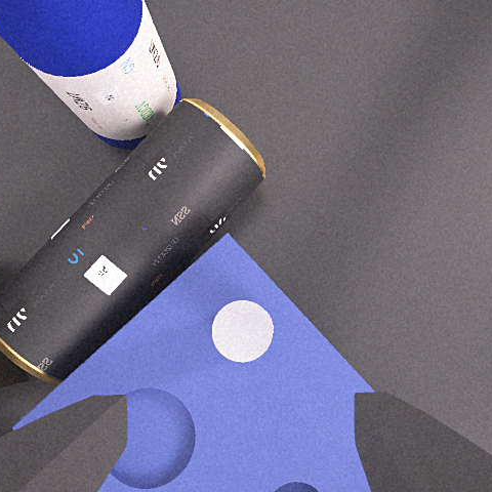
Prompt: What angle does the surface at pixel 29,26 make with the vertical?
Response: About 25°.

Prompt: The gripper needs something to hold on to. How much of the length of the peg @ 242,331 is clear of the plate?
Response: About 5 centimetres.

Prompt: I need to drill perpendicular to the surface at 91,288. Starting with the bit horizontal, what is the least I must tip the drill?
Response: About 70°.

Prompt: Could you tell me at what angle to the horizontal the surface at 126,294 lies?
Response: About 48°.

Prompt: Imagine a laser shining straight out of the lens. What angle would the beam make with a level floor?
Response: About 82°.

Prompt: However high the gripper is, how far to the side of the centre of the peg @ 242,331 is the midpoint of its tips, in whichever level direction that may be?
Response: About 2 centimetres.

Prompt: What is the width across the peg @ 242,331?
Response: About 2 centimetres.

